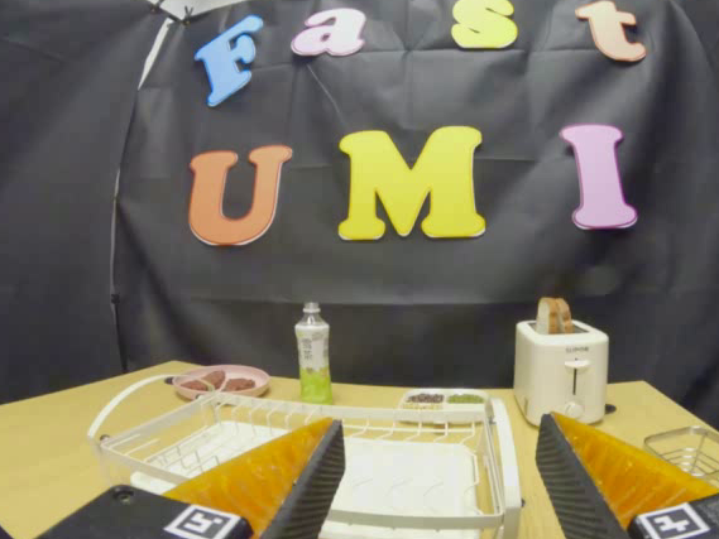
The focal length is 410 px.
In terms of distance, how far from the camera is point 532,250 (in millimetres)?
874

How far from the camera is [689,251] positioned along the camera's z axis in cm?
75.8

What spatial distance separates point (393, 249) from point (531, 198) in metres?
0.354

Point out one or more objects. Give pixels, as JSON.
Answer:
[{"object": "dish rack", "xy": [498, 481]}, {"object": "small wire basket", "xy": [700, 452]}, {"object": "wooden worktop", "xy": [29, 455]}]

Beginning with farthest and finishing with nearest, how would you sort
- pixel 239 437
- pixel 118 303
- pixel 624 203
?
pixel 118 303
pixel 624 203
pixel 239 437

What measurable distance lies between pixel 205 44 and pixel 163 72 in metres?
0.181

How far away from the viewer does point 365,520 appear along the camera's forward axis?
0.248m

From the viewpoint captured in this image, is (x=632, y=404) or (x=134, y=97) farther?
(x=134, y=97)

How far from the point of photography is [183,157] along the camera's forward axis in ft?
3.583

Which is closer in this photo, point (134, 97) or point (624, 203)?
point (624, 203)

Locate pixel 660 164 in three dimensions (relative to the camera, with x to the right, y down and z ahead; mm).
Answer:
(753, -316, 800)

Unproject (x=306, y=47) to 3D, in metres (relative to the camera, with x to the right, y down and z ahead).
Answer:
(-0.196, -0.747, 1.036)

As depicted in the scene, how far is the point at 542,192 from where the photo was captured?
877 millimetres

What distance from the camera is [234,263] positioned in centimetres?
102.9

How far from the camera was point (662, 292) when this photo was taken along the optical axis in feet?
2.600

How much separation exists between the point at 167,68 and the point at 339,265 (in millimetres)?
1046

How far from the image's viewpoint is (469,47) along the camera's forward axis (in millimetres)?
929

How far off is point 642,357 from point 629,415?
0.401m
